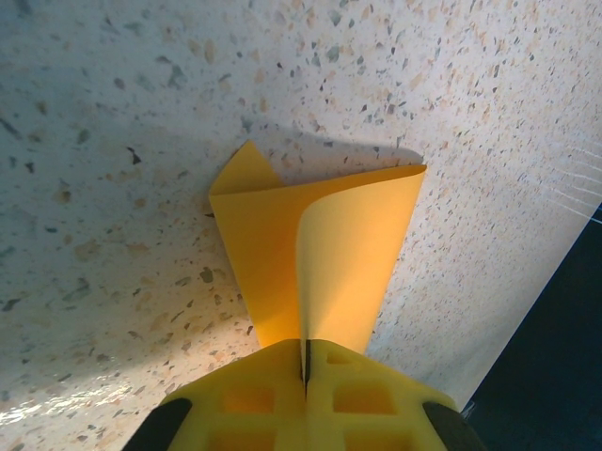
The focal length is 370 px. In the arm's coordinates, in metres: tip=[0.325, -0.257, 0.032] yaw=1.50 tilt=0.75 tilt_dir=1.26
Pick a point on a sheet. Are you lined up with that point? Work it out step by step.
Sheet: pixel (319, 253)
Where the gripper would land if lowered vertically: (261, 314)
Gap right in the picture ≈ 0.021 m
Gap up in the picture ≈ 0.013 m
Picture right, in the arm's axes = (cos(yaw), sin(yaw)) = (cos(1.50), sin(1.50)) = (0.071, 0.997)
Picture up, in the arm's axes = (-sin(yaw), cos(yaw)) = (-0.997, 0.071)
Move = gap right × picture right + gap up × picture up = 0.021 × (0.071, 0.997) + 0.013 × (-0.997, 0.071) = (-0.011, 0.022) m
New position = tip + move = (0.325, -0.257) + (-0.011, 0.022) = (0.314, -0.235) m
Length of the move = √((-0.011)² + 0.022²) = 0.025 m
Lined up (within 0.02 m)? 0.025 ≥ 0.02, so no
